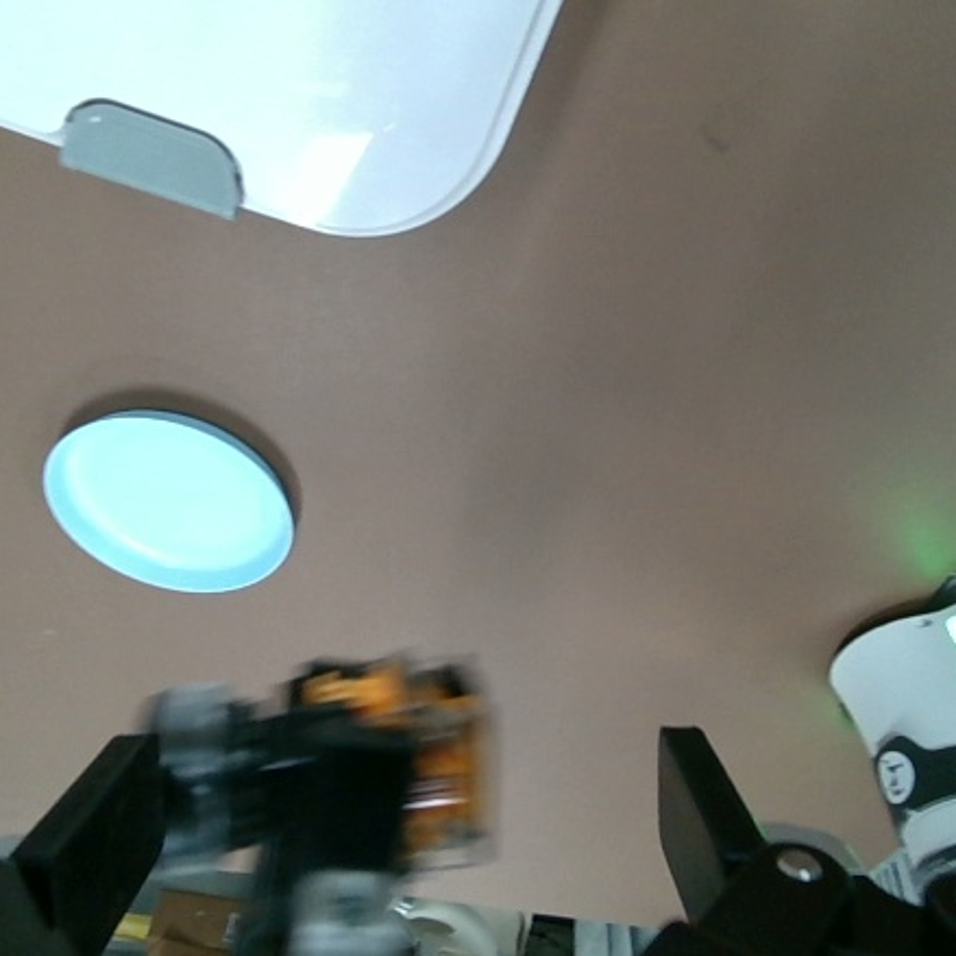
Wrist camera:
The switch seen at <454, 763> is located 33mm from the end effector's fingertips.
